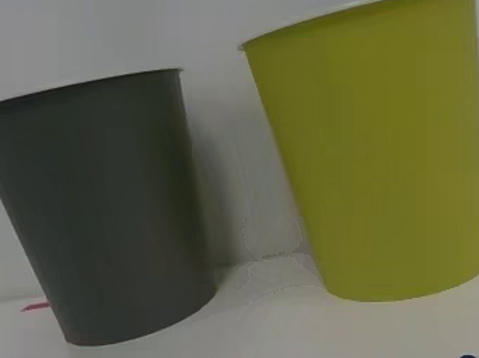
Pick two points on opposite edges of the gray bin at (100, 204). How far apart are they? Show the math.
Physical span ≈ 22.9 cm
Edge pixels: (70, 86), (121, 341)
Span in pixels = √((121 − 70)² + (341 − 86)²) = 260 px
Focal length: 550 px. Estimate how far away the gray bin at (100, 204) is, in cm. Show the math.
Distance from the camera = focal length × physical span ÷ span in pixels = 550 × 22.9 ÷ 260 = 48.4 cm
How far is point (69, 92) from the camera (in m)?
0.434
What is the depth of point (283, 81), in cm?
42.8
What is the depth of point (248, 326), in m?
0.476
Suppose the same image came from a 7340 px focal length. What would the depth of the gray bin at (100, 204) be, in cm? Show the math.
Distance from the camera = focal length × physical span ÷ span in pixels = 7340 × 22.9 ÷ 260 = 646.5 cm
